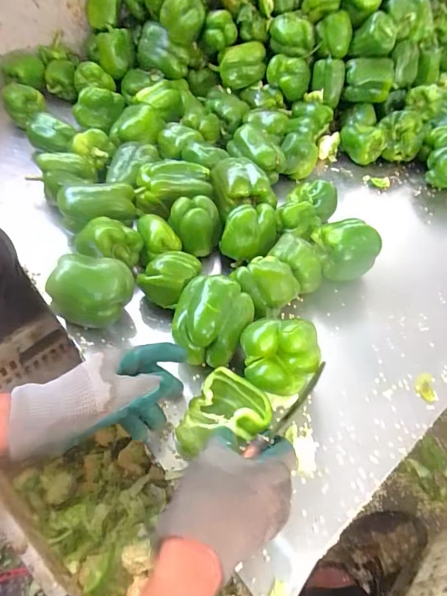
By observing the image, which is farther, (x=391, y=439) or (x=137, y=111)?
(x=137, y=111)

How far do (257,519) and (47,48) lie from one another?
1030mm

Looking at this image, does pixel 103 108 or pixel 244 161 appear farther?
pixel 103 108

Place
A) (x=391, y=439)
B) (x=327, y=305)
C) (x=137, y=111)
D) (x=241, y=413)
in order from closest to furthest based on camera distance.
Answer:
(x=241, y=413) < (x=391, y=439) < (x=327, y=305) < (x=137, y=111)

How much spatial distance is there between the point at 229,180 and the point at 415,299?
35.1 cm

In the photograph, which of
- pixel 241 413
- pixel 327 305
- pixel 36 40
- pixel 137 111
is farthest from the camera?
pixel 36 40

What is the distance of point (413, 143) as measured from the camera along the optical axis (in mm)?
885

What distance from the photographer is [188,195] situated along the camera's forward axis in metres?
0.62

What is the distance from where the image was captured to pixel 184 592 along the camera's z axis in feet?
0.90

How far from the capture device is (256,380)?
0.44m

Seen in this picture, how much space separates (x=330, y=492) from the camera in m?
0.42

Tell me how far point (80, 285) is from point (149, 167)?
0.849ft

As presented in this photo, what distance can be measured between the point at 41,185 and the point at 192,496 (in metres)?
0.57

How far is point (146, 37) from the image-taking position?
86.6 cm

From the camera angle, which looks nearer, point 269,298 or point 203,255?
point 269,298

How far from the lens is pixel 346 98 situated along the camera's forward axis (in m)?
0.92

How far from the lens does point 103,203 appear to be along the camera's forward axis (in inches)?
23.10

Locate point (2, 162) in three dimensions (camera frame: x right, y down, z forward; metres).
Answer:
(-0.413, -0.253, 0.737)

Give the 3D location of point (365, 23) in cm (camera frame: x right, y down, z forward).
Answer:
(31.7, -61.2, 87.9)

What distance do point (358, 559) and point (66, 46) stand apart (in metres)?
1.19

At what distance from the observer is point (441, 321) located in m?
0.60

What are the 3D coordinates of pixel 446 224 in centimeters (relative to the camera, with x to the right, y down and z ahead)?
(44.3, -14.6, 78.0)

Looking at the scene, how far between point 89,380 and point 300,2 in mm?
969
